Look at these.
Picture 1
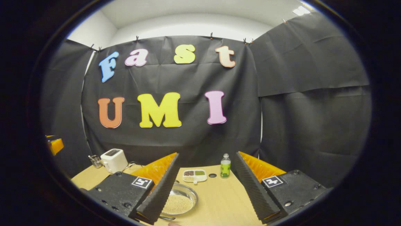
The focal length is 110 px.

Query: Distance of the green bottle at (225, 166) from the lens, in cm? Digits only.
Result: 59.1
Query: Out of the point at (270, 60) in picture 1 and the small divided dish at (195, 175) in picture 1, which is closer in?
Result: small divided dish at (195, 175) in picture 1
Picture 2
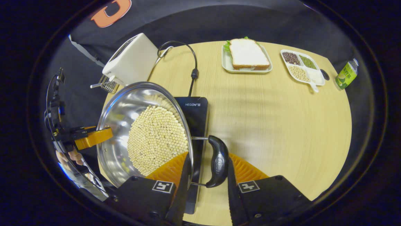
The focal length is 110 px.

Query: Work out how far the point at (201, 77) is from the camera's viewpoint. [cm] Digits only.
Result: 32.0
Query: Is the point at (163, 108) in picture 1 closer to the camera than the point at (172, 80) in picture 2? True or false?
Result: false
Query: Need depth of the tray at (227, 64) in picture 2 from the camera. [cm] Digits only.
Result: 30.1
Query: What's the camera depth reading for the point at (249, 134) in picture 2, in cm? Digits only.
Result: 23.1
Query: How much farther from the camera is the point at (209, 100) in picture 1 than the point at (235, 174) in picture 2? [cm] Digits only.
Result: 90.3
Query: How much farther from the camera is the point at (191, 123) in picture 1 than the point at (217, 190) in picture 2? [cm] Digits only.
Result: 77.2
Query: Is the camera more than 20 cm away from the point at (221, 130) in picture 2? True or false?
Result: true
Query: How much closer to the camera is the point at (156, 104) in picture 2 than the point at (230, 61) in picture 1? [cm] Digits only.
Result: 78.7
